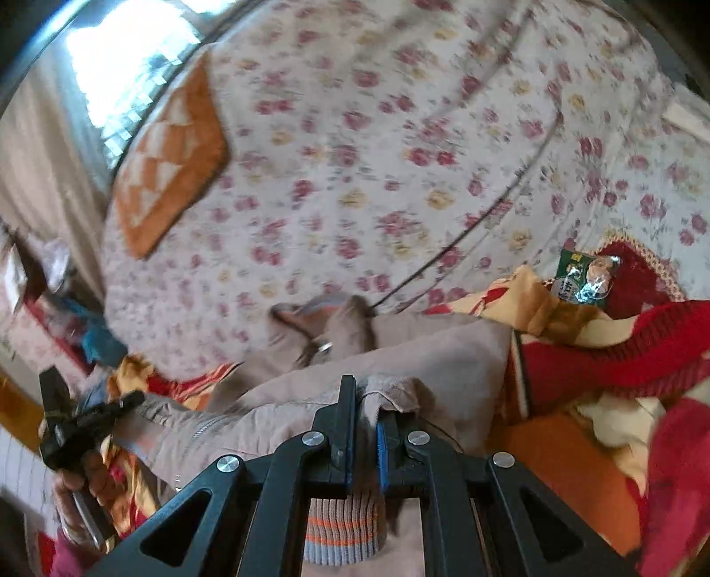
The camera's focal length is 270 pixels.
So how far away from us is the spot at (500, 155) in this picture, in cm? 22.1 cm.
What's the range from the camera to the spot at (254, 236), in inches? Its depth is about 14.5 in.
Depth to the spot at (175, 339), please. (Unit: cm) 53.2 cm or so.
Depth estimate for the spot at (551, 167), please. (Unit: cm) It's 20.0 cm away.
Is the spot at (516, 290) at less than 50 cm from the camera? Yes
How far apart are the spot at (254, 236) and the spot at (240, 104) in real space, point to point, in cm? They're about 20.3 cm apart.
